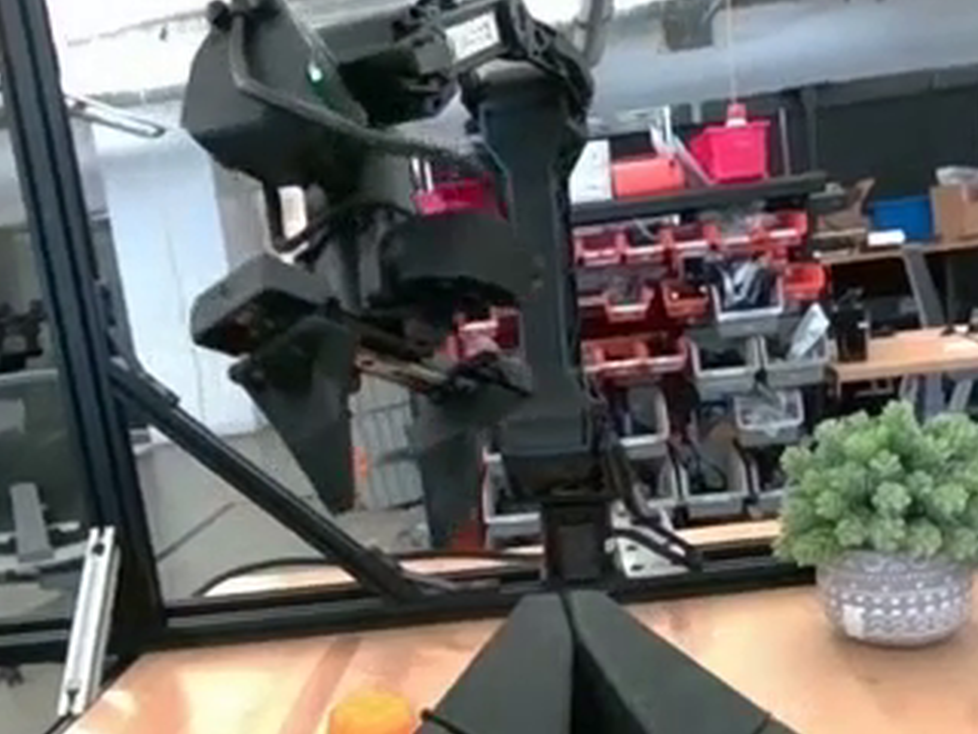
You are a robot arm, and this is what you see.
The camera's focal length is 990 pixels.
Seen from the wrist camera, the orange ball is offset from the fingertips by 0.060 m left.
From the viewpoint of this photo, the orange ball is 0.537 m away.
